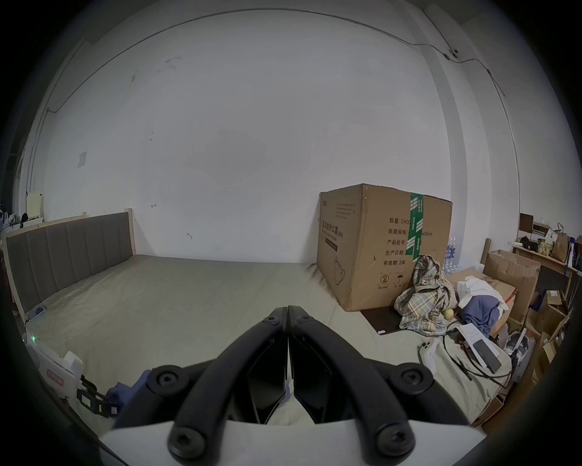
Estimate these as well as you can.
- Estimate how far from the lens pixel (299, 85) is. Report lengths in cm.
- Its depth is about 97.4 cm.
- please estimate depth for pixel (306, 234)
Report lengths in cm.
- Approximately 118.2 cm.
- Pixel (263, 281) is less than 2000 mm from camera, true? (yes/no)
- yes
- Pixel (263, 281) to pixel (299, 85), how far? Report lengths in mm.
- They're about 1372 mm apart.
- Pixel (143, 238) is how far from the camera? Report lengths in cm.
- 108.1 cm.
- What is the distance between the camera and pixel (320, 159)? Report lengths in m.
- Pixel (320, 159) sits about 1.094 m away.
